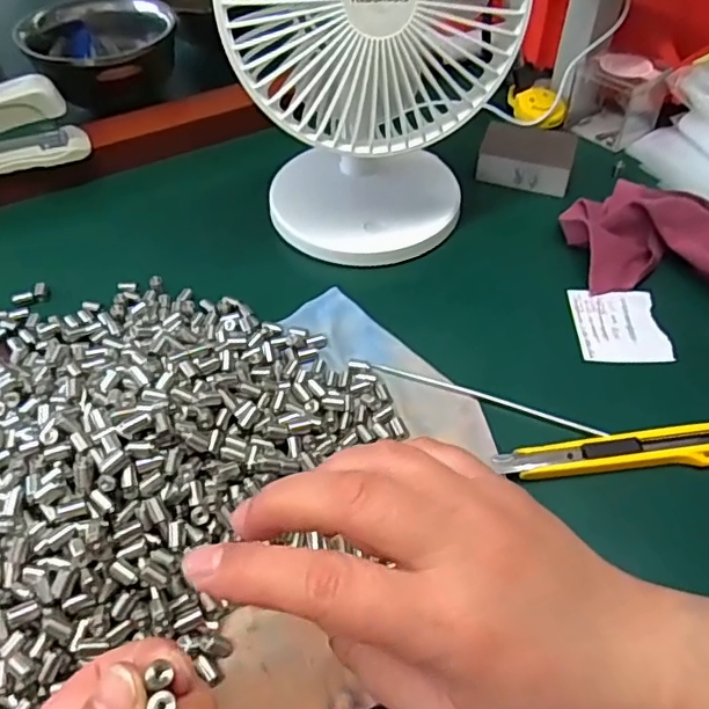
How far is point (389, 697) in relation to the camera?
0.694 feet

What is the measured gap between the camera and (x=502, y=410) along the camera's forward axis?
35.9 cm

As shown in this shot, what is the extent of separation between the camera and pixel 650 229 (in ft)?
1.42

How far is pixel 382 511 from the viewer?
19.1cm

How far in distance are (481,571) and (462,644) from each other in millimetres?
20

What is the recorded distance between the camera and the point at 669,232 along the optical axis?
0.43 meters

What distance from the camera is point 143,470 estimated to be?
29.4 centimetres

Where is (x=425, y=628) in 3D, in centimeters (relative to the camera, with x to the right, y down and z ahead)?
(2.0, 7.5, 18.1)

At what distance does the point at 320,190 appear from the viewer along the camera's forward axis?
474mm

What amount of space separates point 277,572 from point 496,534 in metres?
0.07

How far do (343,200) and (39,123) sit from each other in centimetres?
21.9

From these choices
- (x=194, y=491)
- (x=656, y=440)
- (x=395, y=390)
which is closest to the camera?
(x=194, y=491)

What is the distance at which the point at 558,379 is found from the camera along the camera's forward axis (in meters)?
0.48

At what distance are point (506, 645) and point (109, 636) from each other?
0.17m

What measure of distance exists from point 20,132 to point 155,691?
414 mm

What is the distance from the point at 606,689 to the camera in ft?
0.65

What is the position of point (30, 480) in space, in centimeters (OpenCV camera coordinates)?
(-14.4, 5.6, 29.5)

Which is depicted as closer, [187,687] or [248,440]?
[187,687]

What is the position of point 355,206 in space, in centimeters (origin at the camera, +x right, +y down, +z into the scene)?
(0.1, -10.4, 46.0)

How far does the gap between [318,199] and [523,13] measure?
181mm

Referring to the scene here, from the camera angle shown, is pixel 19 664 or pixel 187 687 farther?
pixel 19 664

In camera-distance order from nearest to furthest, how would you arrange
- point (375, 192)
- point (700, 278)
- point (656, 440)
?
point (656, 440)
point (700, 278)
point (375, 192)

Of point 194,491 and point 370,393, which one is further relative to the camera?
point 370,393
